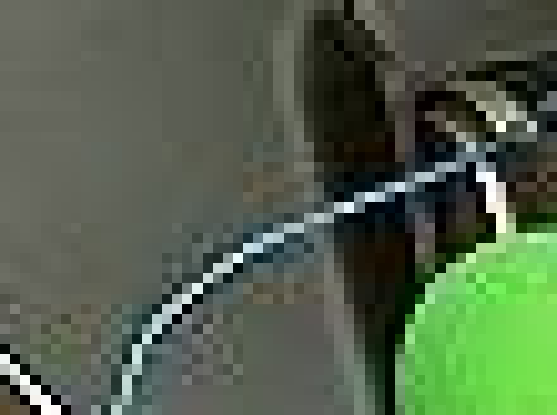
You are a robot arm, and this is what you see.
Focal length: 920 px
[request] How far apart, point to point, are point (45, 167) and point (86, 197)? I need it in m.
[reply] 0.02 metres
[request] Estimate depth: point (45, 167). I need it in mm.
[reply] 399 millimetres
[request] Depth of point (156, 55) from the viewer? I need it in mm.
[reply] 411 millimetres
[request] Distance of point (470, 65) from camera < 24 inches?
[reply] yes
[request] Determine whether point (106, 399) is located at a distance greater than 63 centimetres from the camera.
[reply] no
